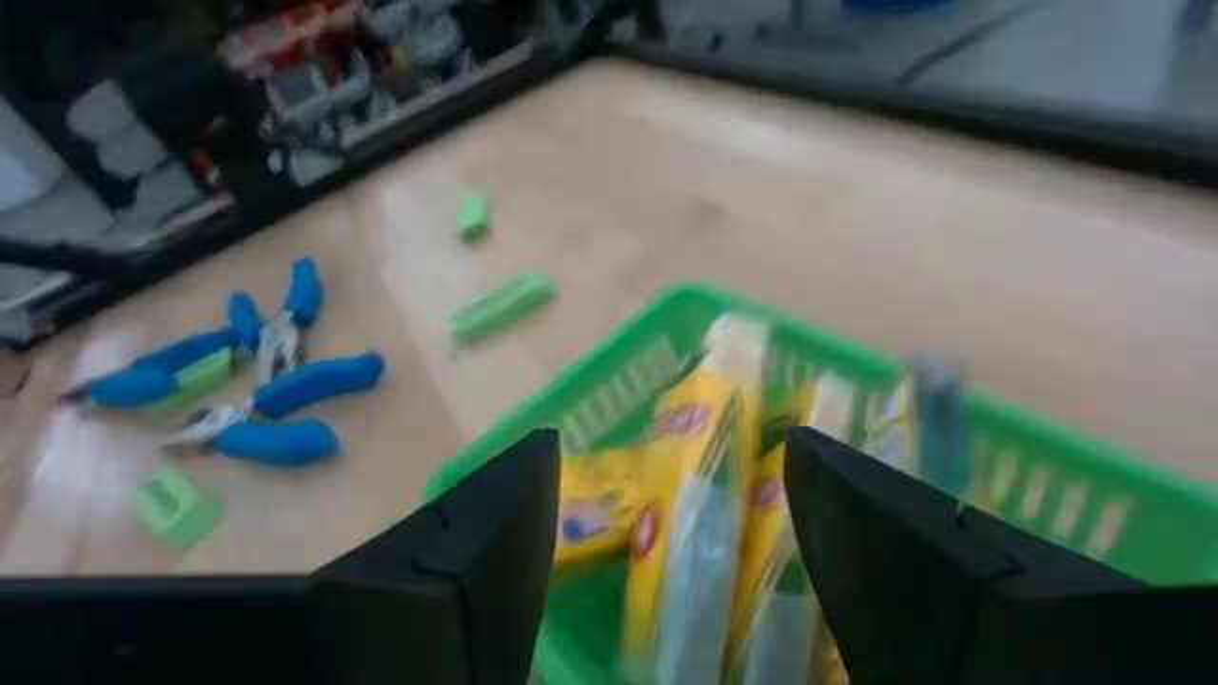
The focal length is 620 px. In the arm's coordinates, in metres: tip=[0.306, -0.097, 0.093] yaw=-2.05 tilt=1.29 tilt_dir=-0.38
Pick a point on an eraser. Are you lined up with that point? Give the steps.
Eraser: at (179, 512)
Where the gripper would land if it went straight down: (726, 583)
Offset right in the picture ≈ -0.248 m
Offset up in the picture ≈ 0.101 m
Picture right, in the arm's axes = (cos(yaw), sin(yaw)) = (cos(-2.05), sin(-2.05)) = (-0.461, -0.887)
Picture up, in the arm's axes = (-sin(yaw), cos(yaw)) = (0.887, -0.461)
Move = offset right × picture right + offset up × picture up = -0.248 × (-0.461, -0.887) + 0.101 × (0.887, -0.461) = (0.204, 0.173) m
Goal = tip + move = (0.306, -0.097) + (0.204, 0.173) = (0.510, 0.076) m
Length of the move = √(0.204² + 0.173²) = 0.267 m
Lined up (within 0.02 m)? 0.267 ≥ 0.02, so no
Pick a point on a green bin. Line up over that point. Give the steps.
Green bin: at (1072, 488)
Where the gripper would land if it went straight down: (726, 583)
Offset right in the picture ≈ 0.075 m
Offset up in the picture ≈ 0.011 m
Picture right, in the arm's axes = (cos(yaw), sin(yaw)) = (cos(-2.05), sin(-2.05)) = (-0.461, -0.887)
Picture up, in the arm's axes = (-sin(yaw), cos(yaw)) = (0.887, -0.461)
Move = offset right × picture right + offset up × picture up = 0.075 × (-0.461, -0.887) + 0.011 × (0.887, -0.461) = (-0.025, -0.072) m
Goal = tip + move = (0.306, -0.097) + (-0.025, -0.072) = (0.281, -0.169) m
Length of the move = √((-0.025)² + (-0.072)²) = 0.076 m
Lined up before moving (within 0.02 m)? 0.076 ≥ 0.02, so no
